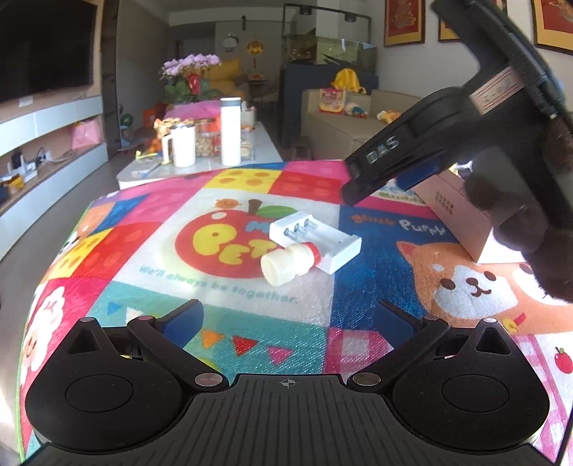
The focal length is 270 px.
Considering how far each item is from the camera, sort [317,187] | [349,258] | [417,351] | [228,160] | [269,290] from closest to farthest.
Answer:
[417,351] → [269,290] → [349,258] → [317,187] → [228,160]

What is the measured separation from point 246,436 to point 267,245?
8.35 inches

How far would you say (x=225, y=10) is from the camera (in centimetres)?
394.0

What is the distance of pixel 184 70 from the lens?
129.8cm

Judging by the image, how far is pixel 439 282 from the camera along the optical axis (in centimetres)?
21.1

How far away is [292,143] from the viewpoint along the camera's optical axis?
2.43m

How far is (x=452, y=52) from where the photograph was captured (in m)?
1.28

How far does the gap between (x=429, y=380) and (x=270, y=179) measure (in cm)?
36.5

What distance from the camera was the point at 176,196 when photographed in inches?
13.53

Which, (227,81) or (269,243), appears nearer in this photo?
(269,243)

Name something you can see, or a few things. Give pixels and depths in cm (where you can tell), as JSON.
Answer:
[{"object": "colourful play mat", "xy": [229, 298], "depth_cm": 19.2}, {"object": "dark furry sleeve", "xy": [530, 229]}, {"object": "white battery charger", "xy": [315, 237]}, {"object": "pink box", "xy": [462, 215], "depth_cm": 26.3}, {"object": "white coffee table", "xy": [258, 143]}]

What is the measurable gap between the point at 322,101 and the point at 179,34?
4.66 meters

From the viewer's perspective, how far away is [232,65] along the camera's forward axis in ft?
7.78

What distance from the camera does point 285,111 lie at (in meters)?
2.41

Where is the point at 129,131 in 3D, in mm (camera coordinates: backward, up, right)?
(-2716, 1297, -1940)

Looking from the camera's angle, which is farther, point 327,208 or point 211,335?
point 327,208

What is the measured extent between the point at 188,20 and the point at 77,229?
5.94 metres

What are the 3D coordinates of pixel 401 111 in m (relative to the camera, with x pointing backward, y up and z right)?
(-1.745, 0.950, 0.870)
